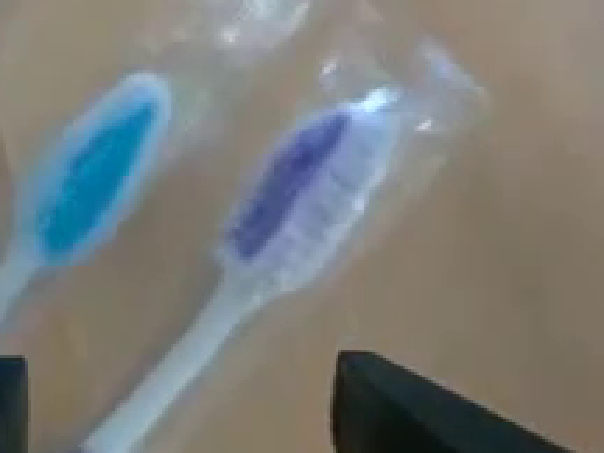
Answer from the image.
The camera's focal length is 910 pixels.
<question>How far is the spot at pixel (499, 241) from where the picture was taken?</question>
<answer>Close to 14.3 cm.</answer>
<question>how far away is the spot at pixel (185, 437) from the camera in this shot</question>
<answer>The spot at pixel (185, 437) sits about 13.5 cm away.</answer>
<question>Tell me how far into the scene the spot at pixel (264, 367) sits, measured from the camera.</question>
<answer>It's 13.7 cm away.</answer>
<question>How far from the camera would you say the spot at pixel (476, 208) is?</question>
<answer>Around 14.3 cm.</answer>
